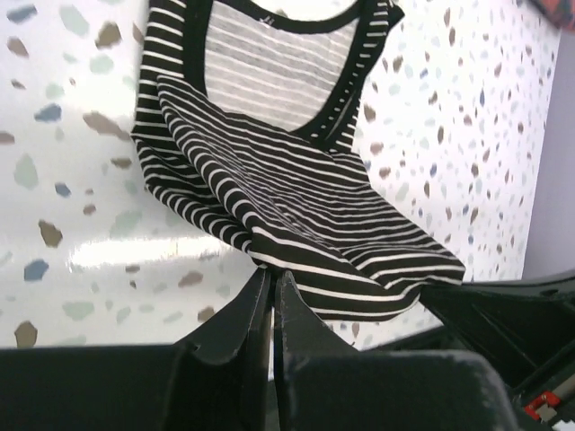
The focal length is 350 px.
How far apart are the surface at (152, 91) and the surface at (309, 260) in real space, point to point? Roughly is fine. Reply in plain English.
Around 18 cm.

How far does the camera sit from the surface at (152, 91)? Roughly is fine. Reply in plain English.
25 cm from the camera.

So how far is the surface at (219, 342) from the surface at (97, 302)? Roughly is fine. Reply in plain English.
roughly 22 cm

